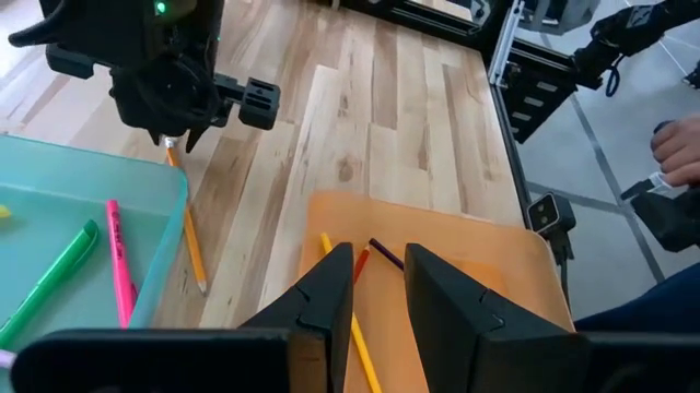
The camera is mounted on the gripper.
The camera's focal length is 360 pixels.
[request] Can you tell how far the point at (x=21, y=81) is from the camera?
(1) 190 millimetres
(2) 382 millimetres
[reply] (2)
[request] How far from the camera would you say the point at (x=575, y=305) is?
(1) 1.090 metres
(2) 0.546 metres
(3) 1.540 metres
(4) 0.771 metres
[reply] (3)
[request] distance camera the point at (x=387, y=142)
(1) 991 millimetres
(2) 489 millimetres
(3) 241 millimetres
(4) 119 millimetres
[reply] (2)
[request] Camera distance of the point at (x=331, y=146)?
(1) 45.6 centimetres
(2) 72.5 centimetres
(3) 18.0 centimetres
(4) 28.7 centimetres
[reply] (1)
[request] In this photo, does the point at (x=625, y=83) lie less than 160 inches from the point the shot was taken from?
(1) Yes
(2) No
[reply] (1)
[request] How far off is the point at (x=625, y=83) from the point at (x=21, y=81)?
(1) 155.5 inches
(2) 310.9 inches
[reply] (1)
